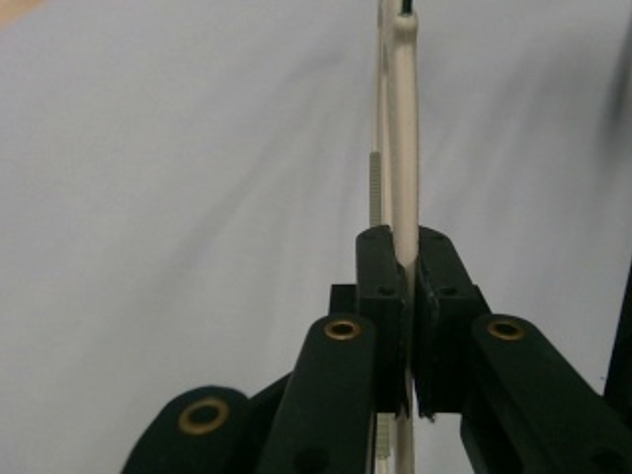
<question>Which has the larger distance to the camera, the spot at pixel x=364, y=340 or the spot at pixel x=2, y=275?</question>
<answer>spot at pixel x=2, y=275</answer>
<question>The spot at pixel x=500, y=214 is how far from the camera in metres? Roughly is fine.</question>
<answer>0.24</answer>
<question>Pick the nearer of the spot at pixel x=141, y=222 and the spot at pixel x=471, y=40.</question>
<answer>spot at pixel x=141, y=222</answer>
